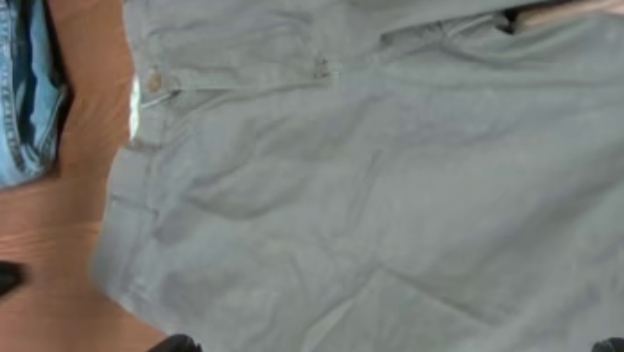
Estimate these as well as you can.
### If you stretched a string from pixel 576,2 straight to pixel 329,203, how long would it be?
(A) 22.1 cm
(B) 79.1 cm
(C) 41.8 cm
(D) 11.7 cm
(A)

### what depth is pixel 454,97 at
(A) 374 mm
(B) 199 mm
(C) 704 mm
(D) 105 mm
(A)

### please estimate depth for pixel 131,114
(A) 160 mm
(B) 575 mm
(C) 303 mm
(B)

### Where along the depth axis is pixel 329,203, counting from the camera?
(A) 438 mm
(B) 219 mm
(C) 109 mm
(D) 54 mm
(A)

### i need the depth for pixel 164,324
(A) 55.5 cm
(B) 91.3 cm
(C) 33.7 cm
(A)

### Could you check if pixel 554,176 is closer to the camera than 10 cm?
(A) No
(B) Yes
(A)

